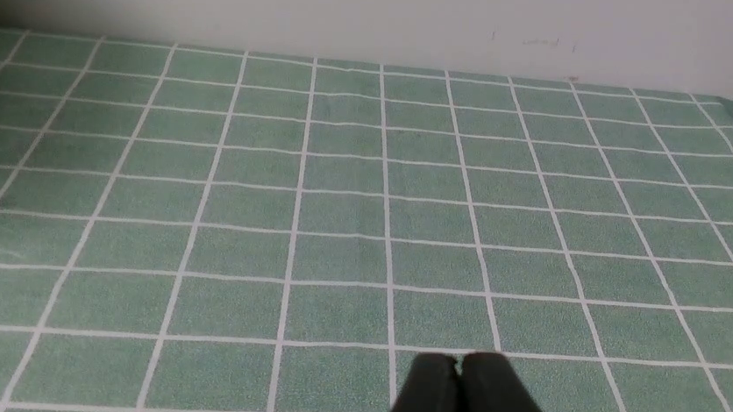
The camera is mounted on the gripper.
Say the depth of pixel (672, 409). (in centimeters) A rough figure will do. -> 31cm.
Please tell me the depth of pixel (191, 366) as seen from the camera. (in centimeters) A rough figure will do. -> 32cm.
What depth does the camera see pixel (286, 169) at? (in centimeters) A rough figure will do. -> 44cm.
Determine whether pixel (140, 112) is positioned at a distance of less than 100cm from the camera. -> Yes.
